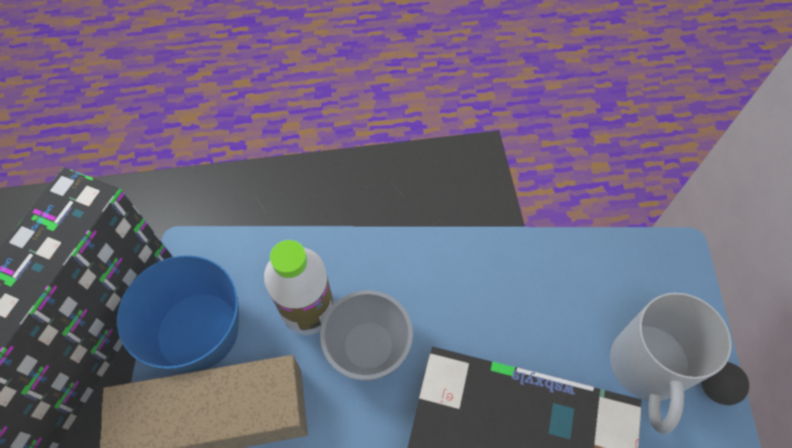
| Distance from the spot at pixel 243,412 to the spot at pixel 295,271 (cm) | 13.3 |
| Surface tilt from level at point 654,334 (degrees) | 0 |
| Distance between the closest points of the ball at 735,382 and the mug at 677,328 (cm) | 0.7 |
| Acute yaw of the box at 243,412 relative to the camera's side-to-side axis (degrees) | 10 |
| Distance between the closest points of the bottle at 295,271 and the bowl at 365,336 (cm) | 0.4 |
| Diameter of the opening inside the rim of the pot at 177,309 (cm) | 10.6 |
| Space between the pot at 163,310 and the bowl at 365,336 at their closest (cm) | 7.7 |
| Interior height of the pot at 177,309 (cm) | 6.2 |
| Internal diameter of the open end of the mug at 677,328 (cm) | 7.3 |
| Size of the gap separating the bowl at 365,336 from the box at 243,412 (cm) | 2.6 |
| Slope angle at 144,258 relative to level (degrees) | 90 |
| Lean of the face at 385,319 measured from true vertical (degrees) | 35 |
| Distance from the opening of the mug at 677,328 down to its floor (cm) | 8.2 |
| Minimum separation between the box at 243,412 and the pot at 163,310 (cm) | 0.5 |
